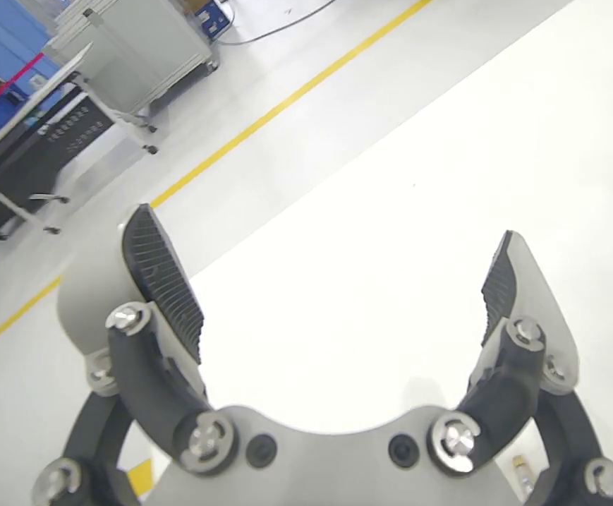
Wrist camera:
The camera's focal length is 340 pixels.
Input: Depth-wise, which is further back, point (524, 177) or point (33, 344)?
Output: point (33, 344)
Input: Which is further off, point (50, 295) or point (568, 77)?
Output: point (50, 295)
Input: Report the depth value at point (50, 162). Report lengths in centimetres. Roughly is fine. Say it as you would aloud.
Output: two hundred sixty centimetres
Input: Guess how far point (293, 346) is from the lens. Report lengths in centimetres. Roughly is fine. Say it as you would aloud.
Output: thirty-eight centimetres
Input: From this vantage point, how far off is point (8, 151) in centimetres? Roughly is fine. Say it as you would aloud.
Output: two hundred forty-three centimetres
